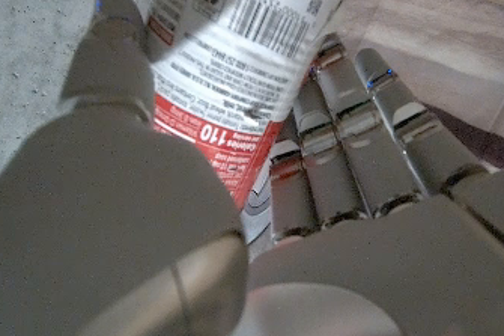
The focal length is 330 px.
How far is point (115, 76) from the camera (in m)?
0.074
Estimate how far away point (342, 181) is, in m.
0.102
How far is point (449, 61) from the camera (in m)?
0.484
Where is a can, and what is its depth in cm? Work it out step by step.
Position in the image: (247, 3)
Opposite edges: (149, 14), (298, 85)
Apparent size = √((298 − 149)² + (85 − 14)²) = 165 px
Physical size ≈ 5.0 cm
Distance = focal length × physical size / apparent size = 330 × 5.0 / 165 = 10.0 cm
